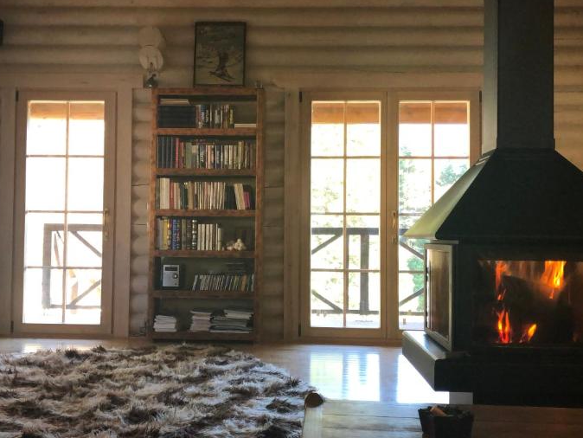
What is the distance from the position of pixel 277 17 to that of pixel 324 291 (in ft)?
8.23

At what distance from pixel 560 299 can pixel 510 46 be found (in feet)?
4.13

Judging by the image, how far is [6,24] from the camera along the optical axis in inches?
240

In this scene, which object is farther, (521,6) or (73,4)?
(73,4)

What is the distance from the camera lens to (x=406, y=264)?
19.7ft

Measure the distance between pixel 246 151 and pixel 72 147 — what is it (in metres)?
1.64

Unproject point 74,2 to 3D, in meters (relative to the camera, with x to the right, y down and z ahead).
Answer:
(-1.99, -1.99, 6.08)

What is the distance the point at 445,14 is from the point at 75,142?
11.6 feet

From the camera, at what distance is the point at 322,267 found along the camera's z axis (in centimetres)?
605

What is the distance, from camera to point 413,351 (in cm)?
341

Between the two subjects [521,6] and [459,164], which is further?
[459,164]

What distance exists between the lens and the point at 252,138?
5.96 m

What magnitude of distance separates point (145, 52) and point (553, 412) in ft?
16.0

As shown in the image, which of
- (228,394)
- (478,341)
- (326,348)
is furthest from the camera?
(326,348)

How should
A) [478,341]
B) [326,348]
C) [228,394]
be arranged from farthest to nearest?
[326,348] → [228,394] → [478,341]

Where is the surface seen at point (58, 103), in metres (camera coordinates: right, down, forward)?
(-2.16, -1.07, 6.12)

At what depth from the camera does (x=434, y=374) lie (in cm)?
299

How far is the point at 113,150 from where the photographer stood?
19.9 feet

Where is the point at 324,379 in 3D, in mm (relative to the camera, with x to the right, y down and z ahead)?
(214, 1037, 4357)

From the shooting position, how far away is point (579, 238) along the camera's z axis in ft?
9.98

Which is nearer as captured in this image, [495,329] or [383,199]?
[495,329]

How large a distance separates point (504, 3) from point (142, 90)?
362 cm

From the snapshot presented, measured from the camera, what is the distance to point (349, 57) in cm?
607
